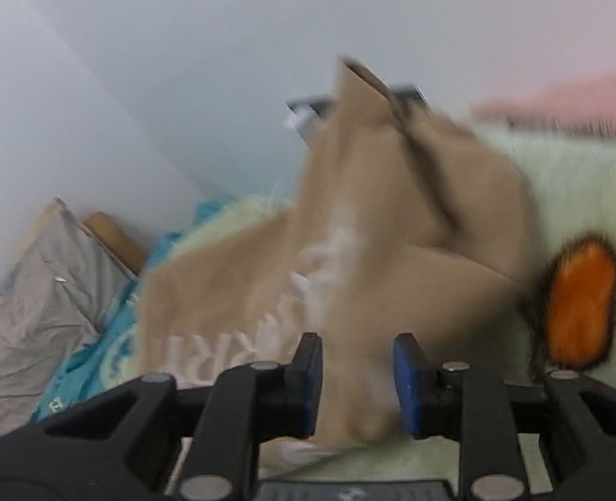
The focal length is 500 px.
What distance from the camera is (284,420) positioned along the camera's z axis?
96 mm

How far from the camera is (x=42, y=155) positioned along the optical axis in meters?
1.272

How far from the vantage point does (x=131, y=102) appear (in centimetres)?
125.0

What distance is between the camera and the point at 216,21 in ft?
2.032

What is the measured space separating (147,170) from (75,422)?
1451 millimetres

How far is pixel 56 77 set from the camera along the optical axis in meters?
1.249

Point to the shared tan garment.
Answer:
[379, 247]

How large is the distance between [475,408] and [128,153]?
4.802 feet

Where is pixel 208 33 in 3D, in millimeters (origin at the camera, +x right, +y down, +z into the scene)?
(-149, -311, 665)

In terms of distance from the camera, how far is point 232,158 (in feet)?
3.466

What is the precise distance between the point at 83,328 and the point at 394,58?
105.7 centimetres

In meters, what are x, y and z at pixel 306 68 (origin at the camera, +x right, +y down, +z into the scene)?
(-0.004, -0.220, 0.579)

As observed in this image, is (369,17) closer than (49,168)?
Yes

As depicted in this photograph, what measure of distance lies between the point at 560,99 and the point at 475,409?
34.3 centimetres

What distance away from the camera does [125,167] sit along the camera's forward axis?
1.397 meters

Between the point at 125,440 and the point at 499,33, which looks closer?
the point at 125,440

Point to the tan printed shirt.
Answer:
(346,247)

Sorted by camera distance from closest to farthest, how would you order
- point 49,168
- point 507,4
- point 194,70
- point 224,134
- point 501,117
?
point 507,4 < point 501,117 < point 194,70 < point 224,134 < point 49,168

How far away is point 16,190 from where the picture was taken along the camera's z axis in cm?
124.9
